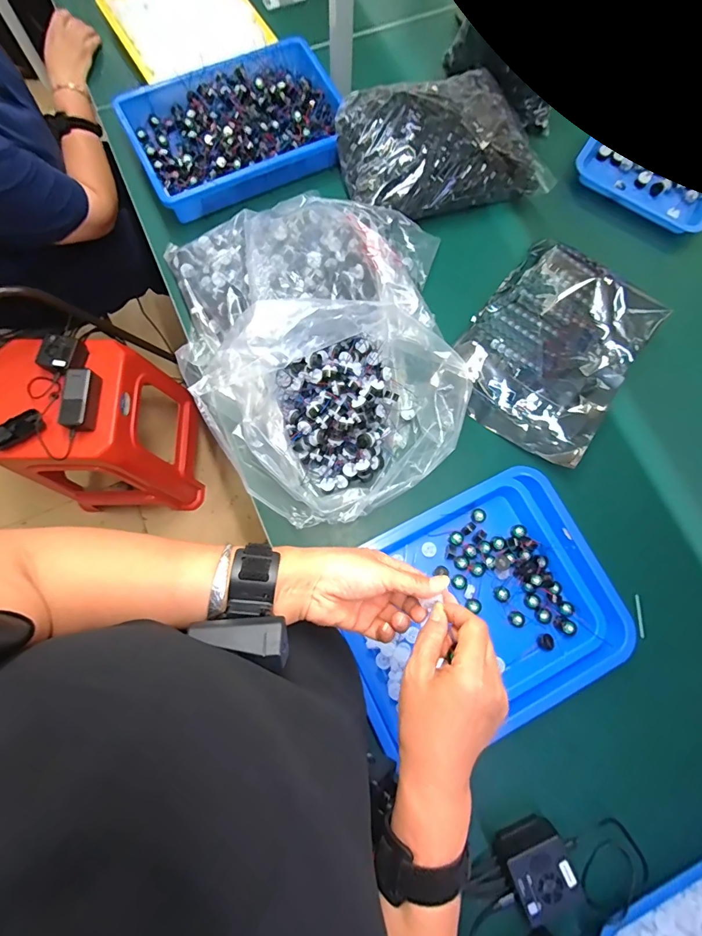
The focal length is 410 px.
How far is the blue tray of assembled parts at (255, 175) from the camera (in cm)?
73.0
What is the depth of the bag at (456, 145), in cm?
71.8
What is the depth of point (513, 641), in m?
0.54
